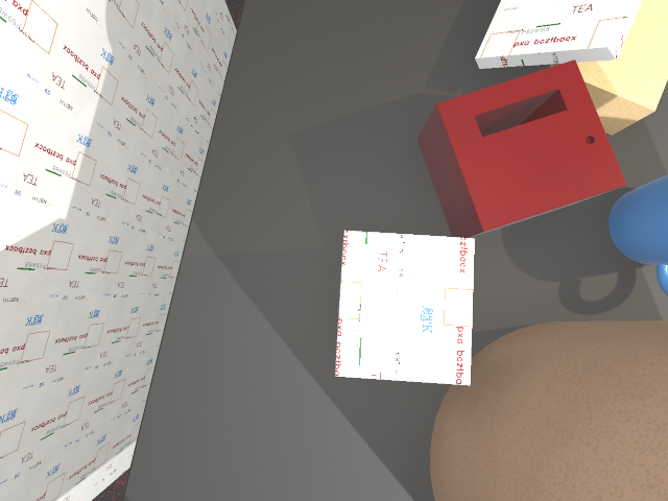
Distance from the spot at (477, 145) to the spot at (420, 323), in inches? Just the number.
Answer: 5.1
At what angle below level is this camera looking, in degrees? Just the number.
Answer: 84
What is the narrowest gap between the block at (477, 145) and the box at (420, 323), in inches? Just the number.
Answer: 0.6
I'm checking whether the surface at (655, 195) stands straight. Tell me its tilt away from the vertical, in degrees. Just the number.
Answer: 1
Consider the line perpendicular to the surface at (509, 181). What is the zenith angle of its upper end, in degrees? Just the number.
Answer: 0
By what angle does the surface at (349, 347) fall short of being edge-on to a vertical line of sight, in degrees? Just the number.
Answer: 90
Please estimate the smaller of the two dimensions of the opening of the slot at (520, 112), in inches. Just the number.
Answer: 0.6
